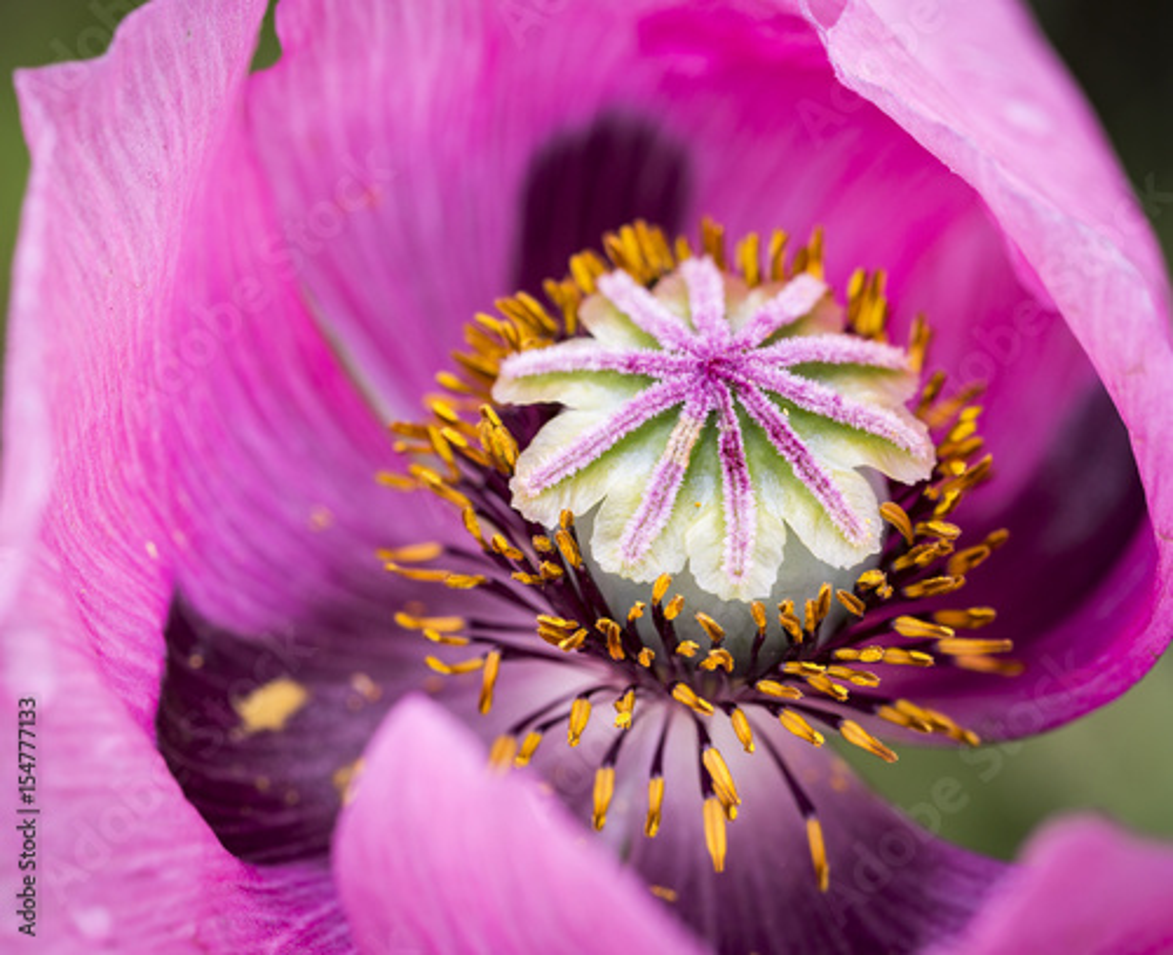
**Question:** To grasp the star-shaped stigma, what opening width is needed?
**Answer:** 0.7 inches

